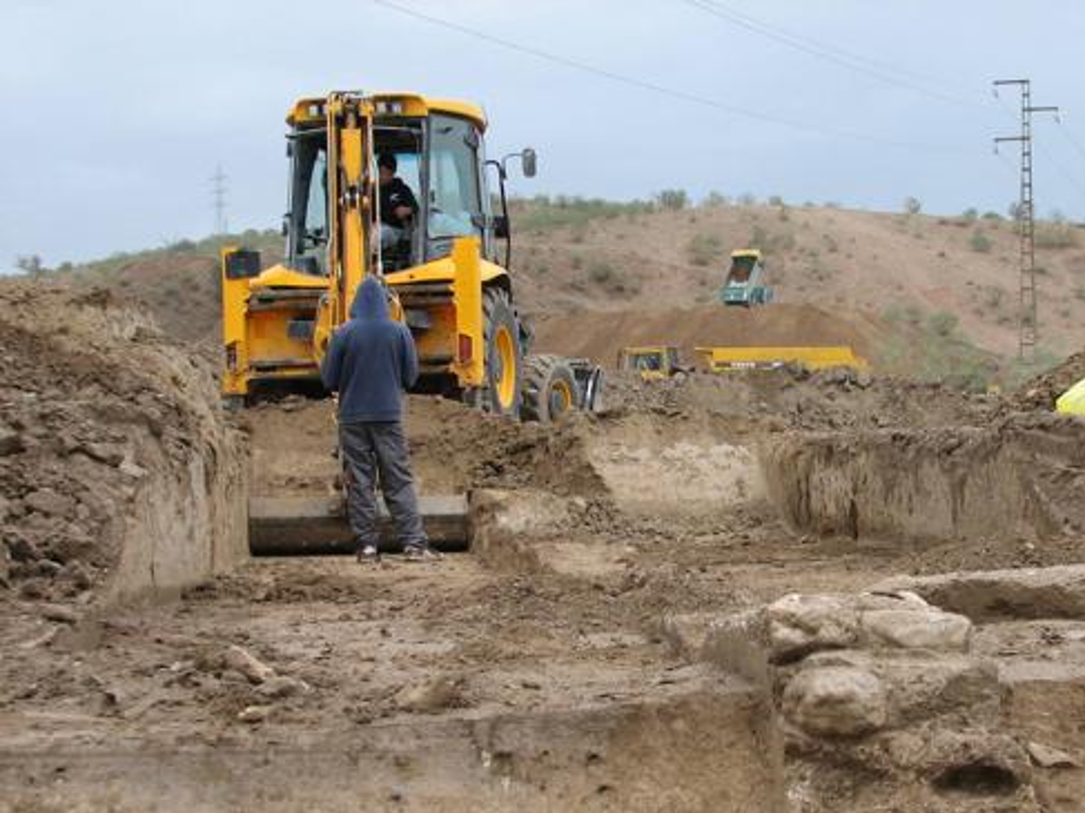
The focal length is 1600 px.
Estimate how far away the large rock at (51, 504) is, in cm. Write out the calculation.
Opposite edges: (26, 494), (71, 510)
Physical size ≈ 16.5 cm
Size in pixels = sqrt((71 - 26)^2 + (510 - 494)^2) = 48 px
Distance from the camera = focal length * physical size / size in pixels = 1600 * 16.5 / 48 = 550.0 cm
